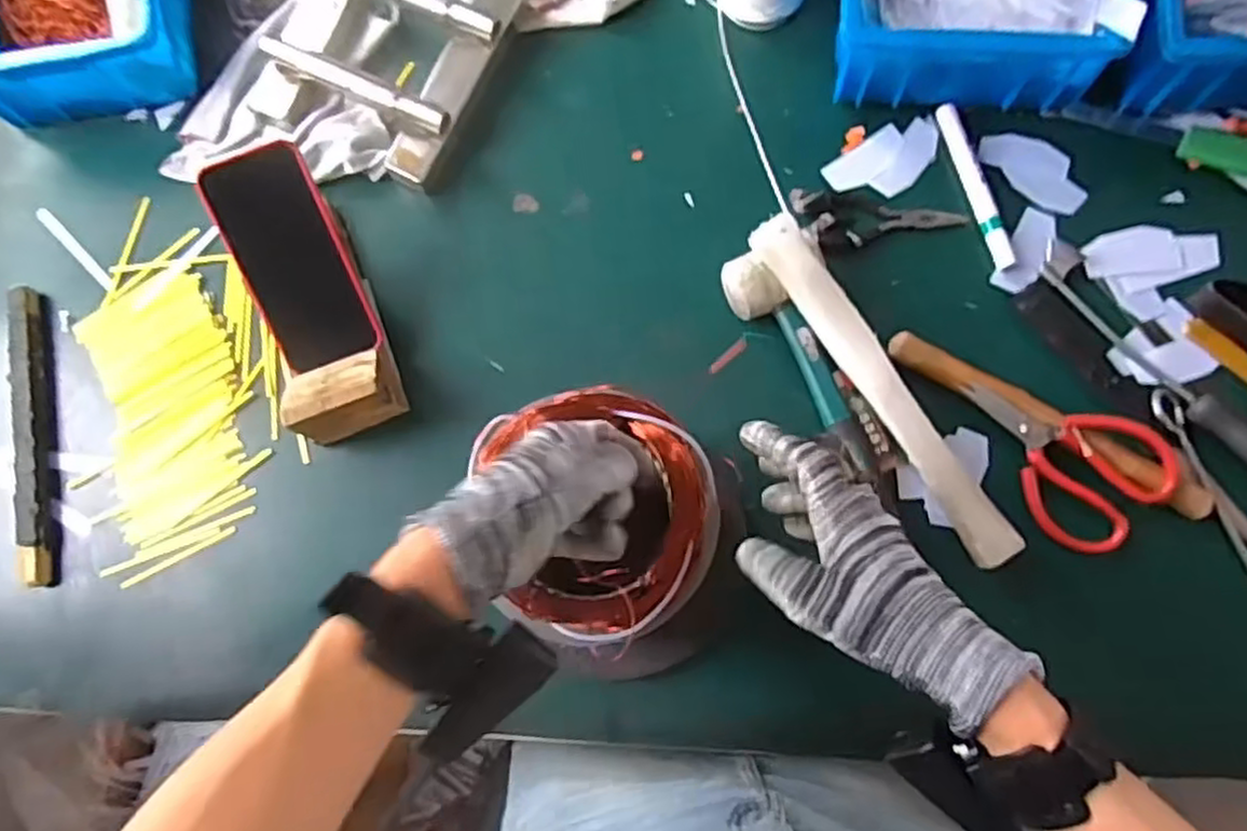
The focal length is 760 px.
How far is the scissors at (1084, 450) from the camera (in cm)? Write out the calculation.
Edges: (967, 399), (1167, 440)
Real span across the line of sight ≈ 15.0 cm
Span in the image = √((1167 − 967)² + (440 − 399)²) = 204 px
Depth = focal length × real span ÷ span in the image = 760 × 15.0 ÷ 204 = 55.9 cm
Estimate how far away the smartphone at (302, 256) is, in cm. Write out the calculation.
Edges: (238, 152), (346, 358)
Real span across the line of sight ≈ 18.0 cm
Span in the image = √((346 − 238)² + (358 − 152)²) = 233 px
Depth = focal length × real span ÷ span in the image = 760 × 18.0 ÷ 233 = 58.7 cm
